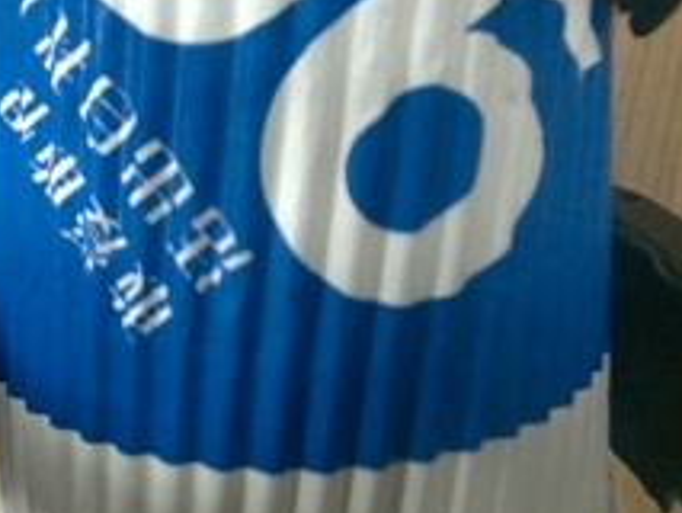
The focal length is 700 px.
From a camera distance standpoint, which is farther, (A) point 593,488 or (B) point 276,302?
(A) point 593,488

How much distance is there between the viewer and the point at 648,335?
0.256ft

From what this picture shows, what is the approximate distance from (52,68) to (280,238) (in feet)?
0.067

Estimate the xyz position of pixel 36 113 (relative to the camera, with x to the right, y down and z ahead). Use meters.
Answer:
(-0.023, -0.011, 0.049)

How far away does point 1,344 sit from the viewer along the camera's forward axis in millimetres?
60

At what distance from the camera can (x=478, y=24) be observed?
1.86 inches

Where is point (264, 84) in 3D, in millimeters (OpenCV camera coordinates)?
(-5, -11, 45)

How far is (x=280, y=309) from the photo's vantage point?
0.049 m

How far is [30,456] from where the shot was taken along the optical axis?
0.059 metres

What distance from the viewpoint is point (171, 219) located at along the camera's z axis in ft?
0.155

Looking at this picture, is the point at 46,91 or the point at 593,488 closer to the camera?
the point at 46,91

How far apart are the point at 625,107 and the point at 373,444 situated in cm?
8.9

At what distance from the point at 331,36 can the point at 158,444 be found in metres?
0.032

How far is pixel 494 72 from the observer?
4.9cm

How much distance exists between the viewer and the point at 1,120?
0.051 meters

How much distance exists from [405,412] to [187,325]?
1.7 cm

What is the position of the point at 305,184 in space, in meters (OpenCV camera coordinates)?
(-0.002, -0.005, 0.047)

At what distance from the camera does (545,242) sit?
5.5 centimetres
